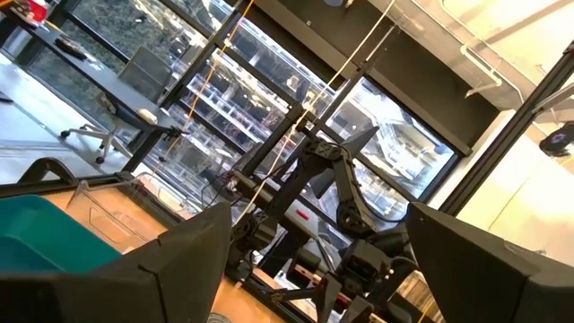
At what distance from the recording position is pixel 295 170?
745mm

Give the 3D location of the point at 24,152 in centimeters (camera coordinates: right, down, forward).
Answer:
(-192.2, -8.4, 208.3)

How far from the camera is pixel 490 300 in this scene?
6.7 centimetres

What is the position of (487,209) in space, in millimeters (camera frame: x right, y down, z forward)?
(1550, 352, 2256)

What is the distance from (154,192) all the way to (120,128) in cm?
284.8

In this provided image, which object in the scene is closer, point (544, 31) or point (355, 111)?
point (544, 31)

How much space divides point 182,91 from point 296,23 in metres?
1.469

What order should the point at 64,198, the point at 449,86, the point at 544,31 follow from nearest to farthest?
1. the point at 64,198
2. the point at 544,31
3. the point at 449,86

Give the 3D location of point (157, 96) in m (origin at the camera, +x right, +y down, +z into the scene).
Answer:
(-1.498, -0.771, 3.270)

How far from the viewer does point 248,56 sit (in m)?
3.202

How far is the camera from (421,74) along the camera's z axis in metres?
3.029

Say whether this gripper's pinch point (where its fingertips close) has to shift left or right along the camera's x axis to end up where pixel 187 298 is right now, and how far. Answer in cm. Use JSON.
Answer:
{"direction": "left", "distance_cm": 3.6}

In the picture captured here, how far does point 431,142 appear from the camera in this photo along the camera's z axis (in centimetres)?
308.9

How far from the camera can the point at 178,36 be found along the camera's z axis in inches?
128.60

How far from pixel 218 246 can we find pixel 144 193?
833mm

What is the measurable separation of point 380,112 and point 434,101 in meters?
0.547

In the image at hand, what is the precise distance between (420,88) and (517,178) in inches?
50.00

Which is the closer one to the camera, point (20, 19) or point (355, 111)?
point (20, 19)

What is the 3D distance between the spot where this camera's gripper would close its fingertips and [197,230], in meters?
0.046

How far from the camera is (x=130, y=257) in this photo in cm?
6.5

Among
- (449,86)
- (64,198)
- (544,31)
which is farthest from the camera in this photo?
(449,86)

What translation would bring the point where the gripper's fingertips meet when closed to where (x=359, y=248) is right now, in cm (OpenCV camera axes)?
(9.8, 11.2, 34.2)

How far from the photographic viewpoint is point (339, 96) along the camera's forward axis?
3122 millimetres

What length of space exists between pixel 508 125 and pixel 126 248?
83.8 cm

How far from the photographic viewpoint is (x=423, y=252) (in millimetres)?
94

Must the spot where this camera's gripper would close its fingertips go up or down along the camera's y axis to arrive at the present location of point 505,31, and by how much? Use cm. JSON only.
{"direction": "up", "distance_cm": 109.9}

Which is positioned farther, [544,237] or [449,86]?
[449,86]
